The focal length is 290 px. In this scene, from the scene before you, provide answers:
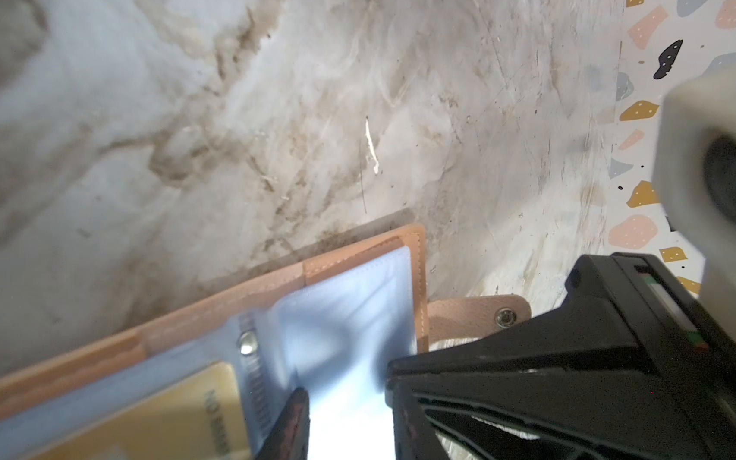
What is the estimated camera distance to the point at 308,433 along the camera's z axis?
0.087 meters

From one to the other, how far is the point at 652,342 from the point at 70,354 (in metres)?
0.152

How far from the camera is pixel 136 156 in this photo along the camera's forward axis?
6.2 centimetres

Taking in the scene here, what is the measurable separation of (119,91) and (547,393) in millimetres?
132

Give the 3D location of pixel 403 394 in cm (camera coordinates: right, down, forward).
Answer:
(1.0, 4.6, 8.7)

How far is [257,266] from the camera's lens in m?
0.083

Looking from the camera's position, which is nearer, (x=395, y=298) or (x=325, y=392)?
(x=325, y=392)

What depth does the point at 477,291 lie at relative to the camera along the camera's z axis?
186mm

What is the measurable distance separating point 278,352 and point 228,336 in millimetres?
17

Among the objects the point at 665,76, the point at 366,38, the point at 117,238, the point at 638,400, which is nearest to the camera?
the point at 117,238

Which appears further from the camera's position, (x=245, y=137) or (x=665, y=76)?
(x=665, y=76)

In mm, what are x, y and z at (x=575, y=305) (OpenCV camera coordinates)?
(73, 25, 107)

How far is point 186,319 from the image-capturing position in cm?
6.9

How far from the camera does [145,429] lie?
0.193 ft

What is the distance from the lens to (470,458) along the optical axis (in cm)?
20.3

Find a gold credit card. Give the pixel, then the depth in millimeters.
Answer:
(143,430), 59 millimeters

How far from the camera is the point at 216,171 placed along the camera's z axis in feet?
0.241

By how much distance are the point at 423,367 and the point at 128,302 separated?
0.093 m
